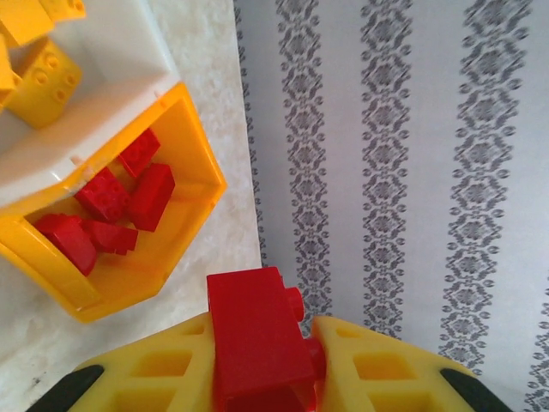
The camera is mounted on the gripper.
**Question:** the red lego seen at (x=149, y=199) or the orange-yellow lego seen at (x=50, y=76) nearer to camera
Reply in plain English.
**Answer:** Between the red lego seen at (x=149, y=199) and the orange-yellow lego seen at (x=50, y=76), the one closer to the camera is the orange-yellow lego.

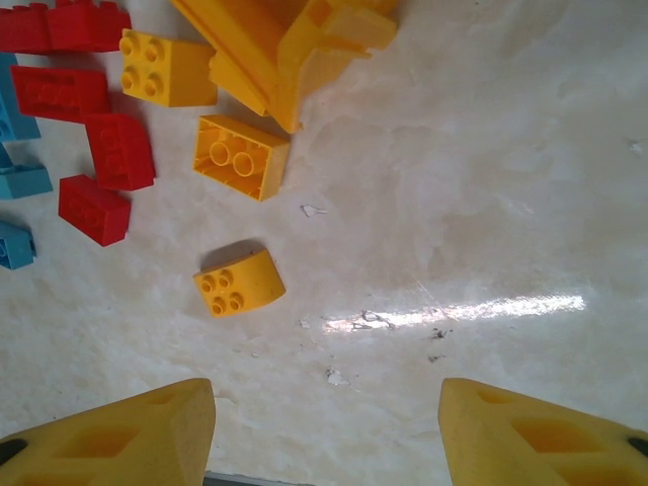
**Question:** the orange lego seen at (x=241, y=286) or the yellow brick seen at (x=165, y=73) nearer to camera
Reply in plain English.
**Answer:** Between the orange lego seen at (x=241, y=286) and the yellow brick seen at (x=165, y=73), the one closer to the camera is the yellow brick.

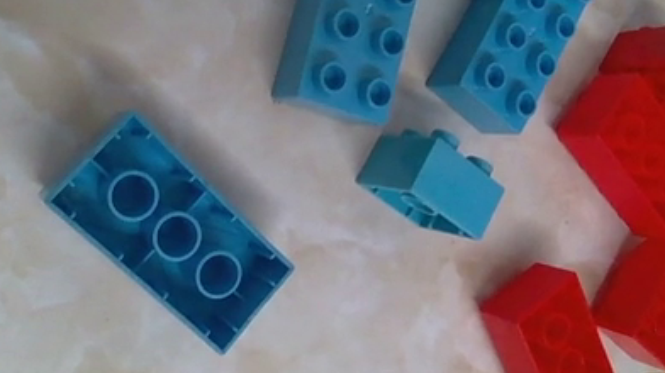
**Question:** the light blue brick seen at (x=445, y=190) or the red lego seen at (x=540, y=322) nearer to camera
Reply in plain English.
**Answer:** Between the light blue brick seen at (x=445, y=190) and the red lego seen at (x=540, y=322), the one closer to the camera is the light blue brick.

